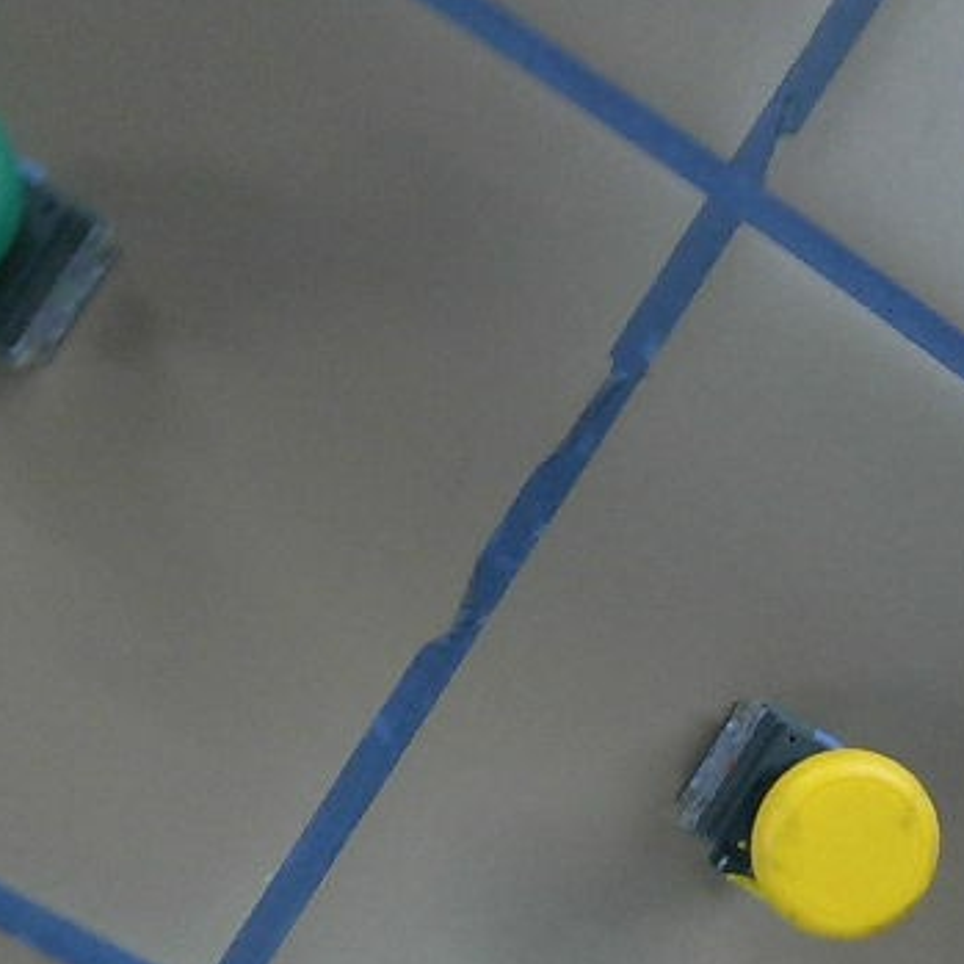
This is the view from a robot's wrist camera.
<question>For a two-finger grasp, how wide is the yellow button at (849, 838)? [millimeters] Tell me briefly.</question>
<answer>Around 39 mm across.</answer>
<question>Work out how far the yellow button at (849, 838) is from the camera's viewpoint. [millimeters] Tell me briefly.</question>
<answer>260 mm from the camera.</answer>
